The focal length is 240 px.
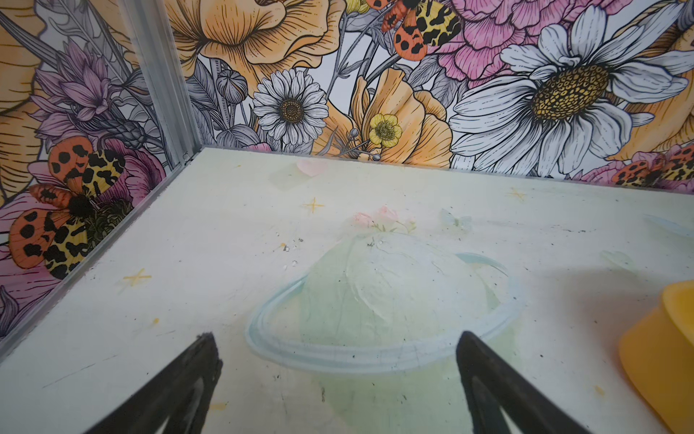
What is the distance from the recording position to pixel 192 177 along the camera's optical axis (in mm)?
362

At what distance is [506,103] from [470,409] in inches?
17.57

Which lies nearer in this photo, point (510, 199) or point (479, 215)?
point (479, 215)

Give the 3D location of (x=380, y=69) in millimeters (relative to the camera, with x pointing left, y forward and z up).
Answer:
(-61, 377, 205)

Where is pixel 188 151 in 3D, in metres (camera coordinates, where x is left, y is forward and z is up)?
(0.273, 0.436, 0.099)

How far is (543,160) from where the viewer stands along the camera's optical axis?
447mm

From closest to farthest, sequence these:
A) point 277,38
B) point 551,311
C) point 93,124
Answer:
point 551,311 < point 93,124 < point 277,38

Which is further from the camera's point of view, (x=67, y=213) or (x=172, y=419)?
(x=67, y=213)

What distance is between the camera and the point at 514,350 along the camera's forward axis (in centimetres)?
21.1

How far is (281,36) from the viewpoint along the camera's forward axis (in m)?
0.359

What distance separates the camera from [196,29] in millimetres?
357

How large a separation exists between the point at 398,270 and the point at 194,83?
41.8 cm

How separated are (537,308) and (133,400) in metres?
0.313

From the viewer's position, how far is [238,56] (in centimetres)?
37.5

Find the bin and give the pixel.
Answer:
(660, 345)

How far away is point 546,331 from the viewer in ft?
0.742

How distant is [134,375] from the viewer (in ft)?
0.574

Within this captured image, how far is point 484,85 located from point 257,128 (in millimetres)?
385
